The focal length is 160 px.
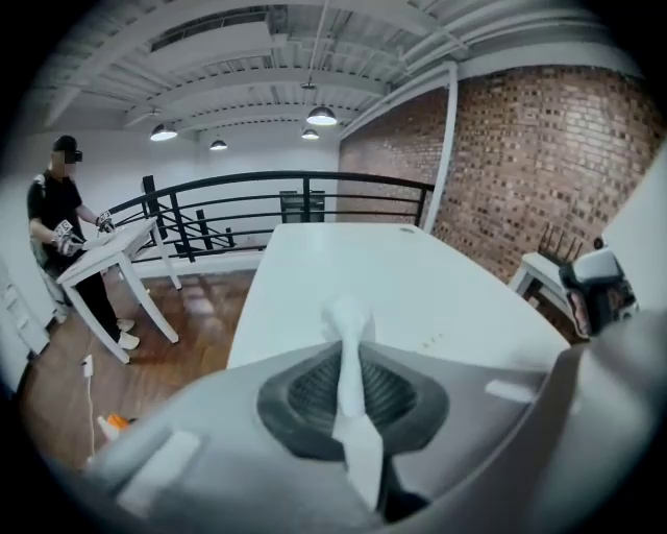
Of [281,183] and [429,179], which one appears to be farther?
[281,183]

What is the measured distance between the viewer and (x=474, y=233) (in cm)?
129.9

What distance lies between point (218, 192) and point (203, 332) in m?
5.001

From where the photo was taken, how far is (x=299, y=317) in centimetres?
21.6

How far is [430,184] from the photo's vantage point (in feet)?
5.802

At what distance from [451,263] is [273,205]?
5601mm

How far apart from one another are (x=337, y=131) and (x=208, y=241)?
5559mm

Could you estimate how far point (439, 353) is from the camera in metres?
0.174

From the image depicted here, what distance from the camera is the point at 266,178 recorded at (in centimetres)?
123.6

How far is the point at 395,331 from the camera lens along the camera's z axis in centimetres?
20.6

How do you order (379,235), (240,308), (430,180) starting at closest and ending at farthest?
(379,235)
(240,308)
(430,180)

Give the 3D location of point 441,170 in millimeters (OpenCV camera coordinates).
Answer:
(1135, -1028, 1411)

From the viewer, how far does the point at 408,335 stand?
0.201m

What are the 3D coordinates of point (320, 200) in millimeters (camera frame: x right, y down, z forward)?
(-769, -2513, 6062)

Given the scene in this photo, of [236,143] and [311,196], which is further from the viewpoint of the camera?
[236,143]

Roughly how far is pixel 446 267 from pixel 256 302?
439 millimetres

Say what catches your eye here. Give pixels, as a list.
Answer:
- tissue (348, 323)

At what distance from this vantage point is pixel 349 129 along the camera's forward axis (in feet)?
12.678
